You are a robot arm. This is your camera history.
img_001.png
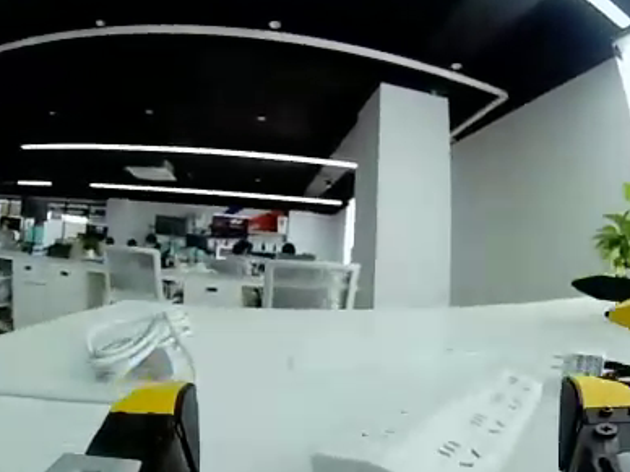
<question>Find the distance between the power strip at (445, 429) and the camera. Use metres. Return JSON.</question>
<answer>{"answer_m": 0.18}</answer>
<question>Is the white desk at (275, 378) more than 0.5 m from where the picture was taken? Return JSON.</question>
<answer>{"answer": false}</answer>
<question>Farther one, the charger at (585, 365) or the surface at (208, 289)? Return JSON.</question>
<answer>{"answer": "surface at (208, 289)"}</answer>
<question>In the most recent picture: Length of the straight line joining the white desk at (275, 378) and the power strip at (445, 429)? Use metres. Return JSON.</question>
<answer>{"answer_m": 0.23}</answer>
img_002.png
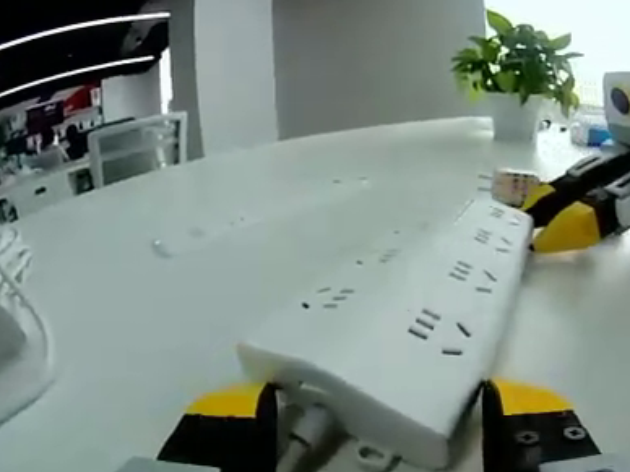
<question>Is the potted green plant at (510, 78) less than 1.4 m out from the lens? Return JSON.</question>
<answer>{"answer": true}</answer>
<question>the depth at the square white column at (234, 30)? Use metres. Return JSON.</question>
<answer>{"answer_m": 2.27}</answer>
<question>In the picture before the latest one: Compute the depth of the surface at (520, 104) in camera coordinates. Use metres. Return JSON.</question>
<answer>{"answer_m": 2.70}</answer>
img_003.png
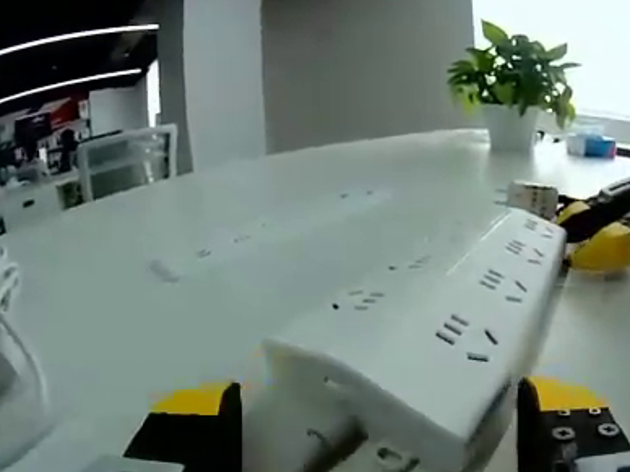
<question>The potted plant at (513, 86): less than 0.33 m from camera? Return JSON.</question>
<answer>{"answer": false}</answer>
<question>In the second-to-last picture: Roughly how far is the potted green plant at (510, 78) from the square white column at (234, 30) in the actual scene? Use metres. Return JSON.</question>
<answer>{"answer_m": 2.30}</answer>
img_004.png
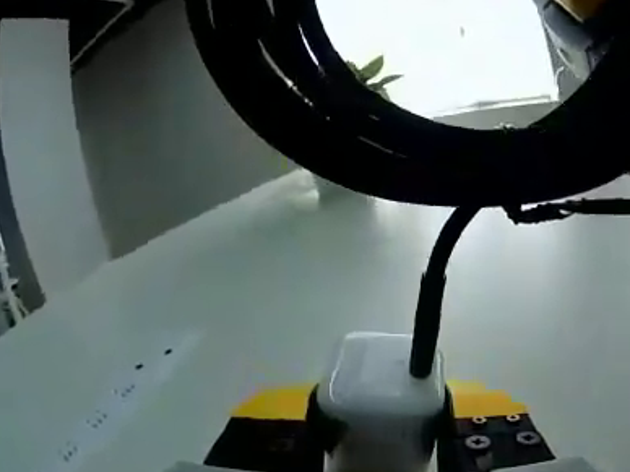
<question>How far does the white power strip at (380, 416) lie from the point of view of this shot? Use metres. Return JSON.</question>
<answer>{"answer_m": 0.08}</answer>
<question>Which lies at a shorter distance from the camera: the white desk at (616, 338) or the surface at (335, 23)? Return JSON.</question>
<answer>{"answer": "white desk at (616, 338)"}</answer>
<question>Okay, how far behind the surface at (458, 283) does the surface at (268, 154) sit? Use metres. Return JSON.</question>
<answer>{"answer_m": 2.06}</answer>
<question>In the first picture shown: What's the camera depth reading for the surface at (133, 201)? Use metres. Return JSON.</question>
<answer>{"answer_m": 5.24}</answer>
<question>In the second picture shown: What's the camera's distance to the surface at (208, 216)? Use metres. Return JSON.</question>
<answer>{"answer_m": 0.38}</answer>
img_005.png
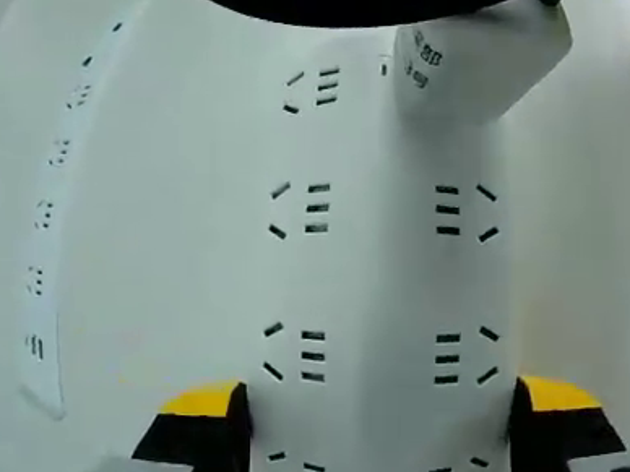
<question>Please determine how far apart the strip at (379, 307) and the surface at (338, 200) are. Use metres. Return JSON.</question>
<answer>{"answer_m": 0.03}</answer>
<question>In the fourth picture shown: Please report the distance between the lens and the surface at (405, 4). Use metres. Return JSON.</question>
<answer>{"answer_m": 1.80}</answer>
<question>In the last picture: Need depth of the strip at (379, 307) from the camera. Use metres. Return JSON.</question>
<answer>{"answer_m": 0.09}</answer>
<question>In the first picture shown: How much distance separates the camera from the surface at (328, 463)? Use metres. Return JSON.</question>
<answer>{"answer_m": 0.16}</answer>
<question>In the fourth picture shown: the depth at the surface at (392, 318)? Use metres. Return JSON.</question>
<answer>{"answer_m": 0.27}</answer>
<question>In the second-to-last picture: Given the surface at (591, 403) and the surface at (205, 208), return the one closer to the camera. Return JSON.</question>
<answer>{"answer": "surface at (591, 403)"}</answer>
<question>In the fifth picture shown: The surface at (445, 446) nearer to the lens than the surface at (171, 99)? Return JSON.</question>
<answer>{"answer": true}</answer>
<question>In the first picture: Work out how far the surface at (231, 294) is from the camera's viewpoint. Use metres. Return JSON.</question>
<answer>{"answer_m": 2.22}</answer>
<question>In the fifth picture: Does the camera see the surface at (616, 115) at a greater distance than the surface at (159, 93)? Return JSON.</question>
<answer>{"answer": false}</answer>
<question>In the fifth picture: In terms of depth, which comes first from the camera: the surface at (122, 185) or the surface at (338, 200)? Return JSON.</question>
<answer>{"answer": "surface at (338, 200)"}</answer>
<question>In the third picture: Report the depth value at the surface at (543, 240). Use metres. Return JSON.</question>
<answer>{"answer_m": 0.18}</answer>
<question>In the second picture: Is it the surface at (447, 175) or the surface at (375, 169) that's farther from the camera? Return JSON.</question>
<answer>{"answer": "surface at (375, 169)"}</answer>
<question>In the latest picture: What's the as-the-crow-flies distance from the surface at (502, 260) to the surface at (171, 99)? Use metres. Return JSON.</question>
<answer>{"answer_m": 0.18}</answer>
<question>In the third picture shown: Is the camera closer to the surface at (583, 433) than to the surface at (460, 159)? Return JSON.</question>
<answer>{"answer": true}</answer>
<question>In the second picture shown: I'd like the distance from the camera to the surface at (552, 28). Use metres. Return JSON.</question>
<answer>{"answer_m": 1.52}</answer>
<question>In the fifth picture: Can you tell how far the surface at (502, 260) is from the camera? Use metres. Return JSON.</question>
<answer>{"answer_m": 0.09}</answer>
